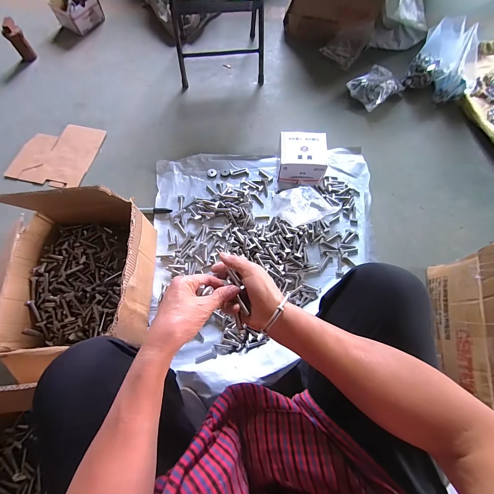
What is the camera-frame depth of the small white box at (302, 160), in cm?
80.7
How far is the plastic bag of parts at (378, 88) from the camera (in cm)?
94.0
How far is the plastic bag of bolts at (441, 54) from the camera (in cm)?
88.7
